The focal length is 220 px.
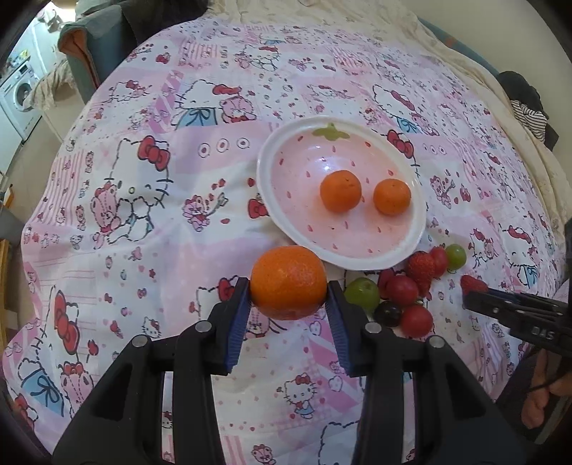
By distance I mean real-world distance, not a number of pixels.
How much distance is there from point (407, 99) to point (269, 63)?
0.283 meters

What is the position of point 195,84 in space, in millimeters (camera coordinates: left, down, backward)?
(144, -227, -268)

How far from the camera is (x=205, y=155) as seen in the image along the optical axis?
0.223m

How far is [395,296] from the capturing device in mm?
184

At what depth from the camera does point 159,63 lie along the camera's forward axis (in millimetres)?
249

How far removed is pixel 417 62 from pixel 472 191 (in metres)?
0.634

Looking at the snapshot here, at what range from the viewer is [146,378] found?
0.047 metres

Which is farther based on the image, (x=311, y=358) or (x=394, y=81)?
(x=394, y=81)

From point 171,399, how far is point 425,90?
2.327ft

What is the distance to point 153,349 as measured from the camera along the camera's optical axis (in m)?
0.064

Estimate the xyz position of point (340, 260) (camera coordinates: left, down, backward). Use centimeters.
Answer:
(-4.5, 2.6, -18.4)

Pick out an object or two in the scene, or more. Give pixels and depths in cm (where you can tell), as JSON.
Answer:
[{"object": "chair", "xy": [93, 47]}, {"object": "washing machine", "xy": [18, 97]}, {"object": "pink cartoon-cat cloth", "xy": [143, 215], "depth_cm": 18.6}, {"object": "pink strawberry-shaped plate", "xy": [272, 200], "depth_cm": 20.0}]

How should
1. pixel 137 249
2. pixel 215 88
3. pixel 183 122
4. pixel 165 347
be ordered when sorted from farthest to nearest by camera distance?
pixel 215 88 → pixel 183 122 → pixel 137 249 → pixel 165 347

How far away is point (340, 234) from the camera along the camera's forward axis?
8.77 inches

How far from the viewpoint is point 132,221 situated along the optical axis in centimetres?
18.1

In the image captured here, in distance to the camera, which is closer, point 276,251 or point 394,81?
point 276,251

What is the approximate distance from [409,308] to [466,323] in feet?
0.333

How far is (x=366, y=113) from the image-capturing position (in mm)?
292
